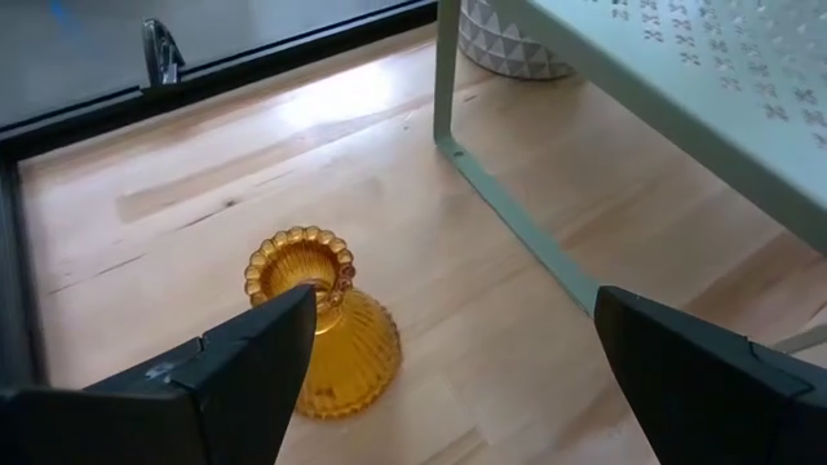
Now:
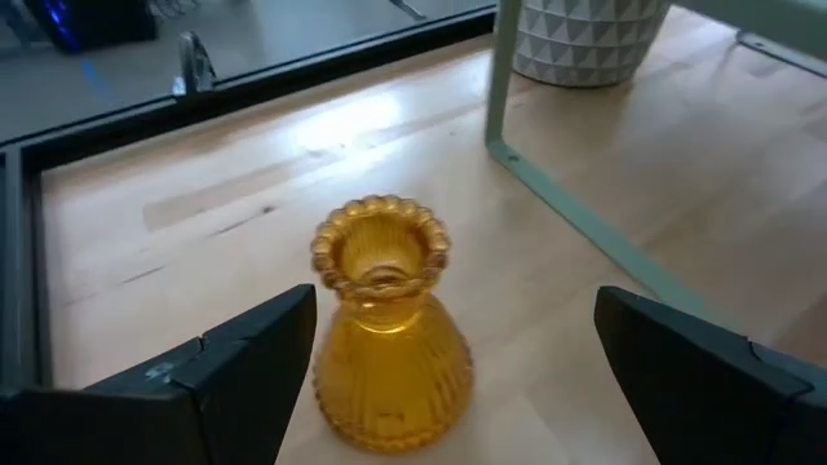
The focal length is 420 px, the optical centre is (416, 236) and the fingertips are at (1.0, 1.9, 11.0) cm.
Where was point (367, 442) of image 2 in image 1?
[308, 413]
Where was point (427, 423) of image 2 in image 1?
[352, 398]
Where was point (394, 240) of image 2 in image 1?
[316, 259]
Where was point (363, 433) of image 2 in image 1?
[305, 405]
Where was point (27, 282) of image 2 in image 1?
[14, 271]
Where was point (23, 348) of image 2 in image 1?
[16, 335]
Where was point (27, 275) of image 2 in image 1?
[13, 265]
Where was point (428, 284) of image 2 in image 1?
[343, 293]
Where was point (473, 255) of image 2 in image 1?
[415, 249]
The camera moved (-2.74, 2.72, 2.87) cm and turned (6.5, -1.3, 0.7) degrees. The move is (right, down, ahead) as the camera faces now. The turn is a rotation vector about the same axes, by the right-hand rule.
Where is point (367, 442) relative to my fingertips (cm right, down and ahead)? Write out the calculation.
In image 1: (308, 413)
Lens distortion: small
With the camera's turn undone = (308, 413) rotated by (-6.5, 1.3, -0.7) degrees = (315, 472)
Parallax in x = 315 - 367 = -52 px
Pixels from centre = 315 - 416 = -101 px
Depth = (focal length * move right - pixels from centre * move ahead) / parallax = (420 * (-2.74) - (-101) * 2.87) / (-52) = (-1150.8 - (-289.87)) / (-52) = -860.93 / (-52) = 16.6 cm
Right of the camera = (x - centre x) * depth / focal length = (367 - 416) * 16.6 / 420 = -1.9 cm
Down from the camera = (y - centre y) * depth / focal length = (442 - 236) * 16.6 / 420 = 8.1 cm
Offset = (right, down, depth) - fingertips = (-1.9, 8.1, 16.6) - (1.0, 1.9, 11.0) = (-2.9, 6.2, 5.6) cm
Between the fingers? no
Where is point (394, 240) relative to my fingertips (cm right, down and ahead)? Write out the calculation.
In image 1: (316, 259)
Lens distortion: small
With the camera's turn undone = (316, 259) rotated by (-6.5, 1.3, -0.7) degrees = (325, 308)
Parallax in x = 325 - 394 = -69 px
Pixels from centre = 325 - 416 = -91 px
Depth = (focal length * move right - pixels from centre * move ahead) / parallax = (420 * (-2.74) - (-91) * 2.87) / (-69) = (-1150.8 - (-261.17)) / (-69) = -889.63 / (-69) = 12.9 cm
Right of the camera = (x - centre x) * depth / focal length = (394 - 416) * 12.9 / 420 = -0.7 cm
Down from the camera = (y - centre y) * depth / focal length = (240 - 236) * 12.9 / 420 = 0.1 cm
Offset = (right, down, depth) - fingertips = (-0.7, 0.1, 12.9) - (1.0, 1.9, 11.0) = (-1.7, -1.8, 1.9) cm
Between the fingers? no
